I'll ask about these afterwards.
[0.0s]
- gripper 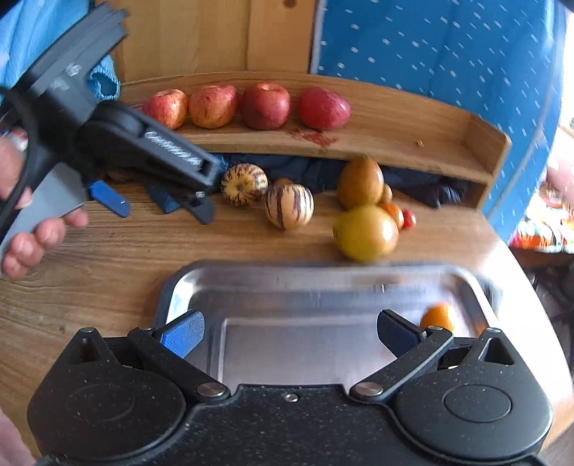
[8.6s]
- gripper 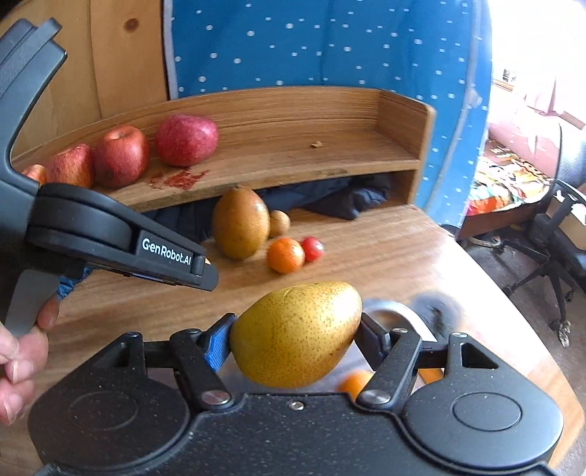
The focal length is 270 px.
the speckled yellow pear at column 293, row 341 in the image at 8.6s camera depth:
103 mm
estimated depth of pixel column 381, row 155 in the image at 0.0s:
310 mm
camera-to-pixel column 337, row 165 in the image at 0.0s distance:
334 mm
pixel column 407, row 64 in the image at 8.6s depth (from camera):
302 mm
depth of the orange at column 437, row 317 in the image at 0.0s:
186 mm
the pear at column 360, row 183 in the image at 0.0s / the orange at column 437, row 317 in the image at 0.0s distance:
168 mm
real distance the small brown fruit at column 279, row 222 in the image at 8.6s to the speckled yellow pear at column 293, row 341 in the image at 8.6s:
191 mm
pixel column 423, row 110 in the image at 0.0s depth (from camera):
361 mm
